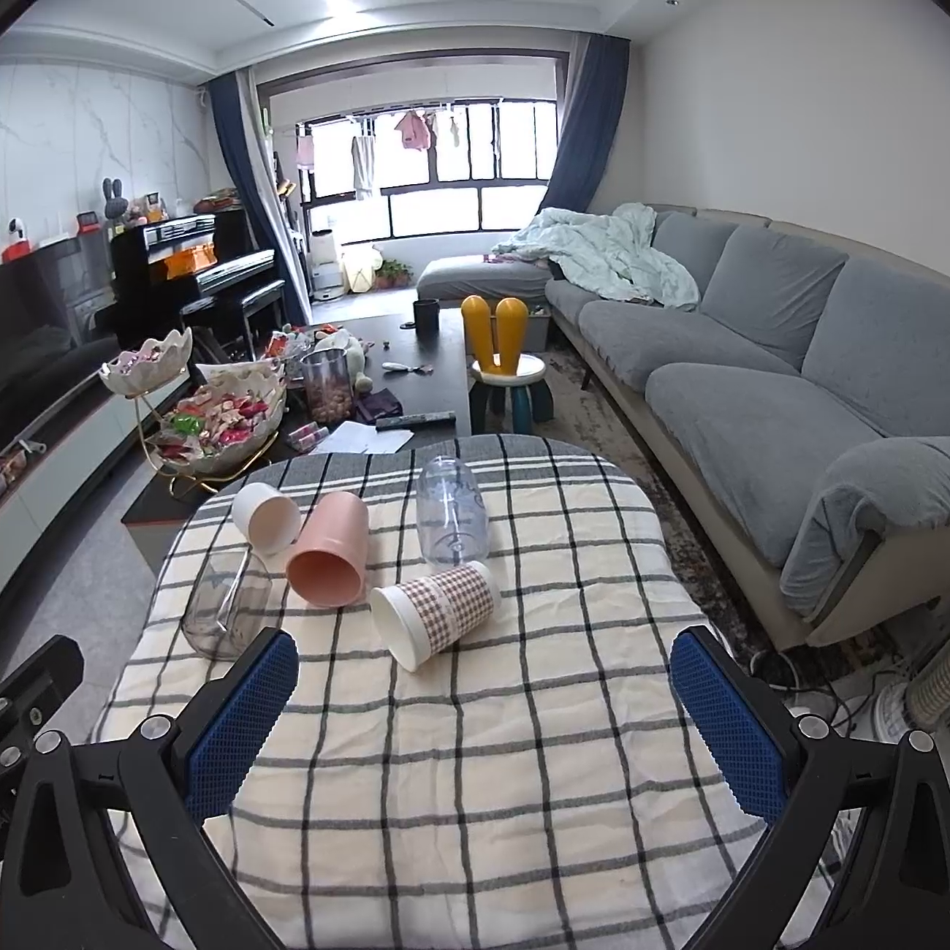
(1) Which one's further back, the pink cup at (324, 575) or the patterned paper cup at (422, 614)?
Solution: pink cup
(2) What's the straight distance from the pink cup at (324, 575) over to the patterned paper cup at (422, 614) in millimeters? Digits only.
Solution: 139
(3) Measure the width of the patterned paper cup at (422, 614) from the image. Answer in millimeters. Digits only.
Solution: 59
(4) Quick question, how long is the patterned paper cup at (422, 614) in millimeters? Digits only.
Solution: 110
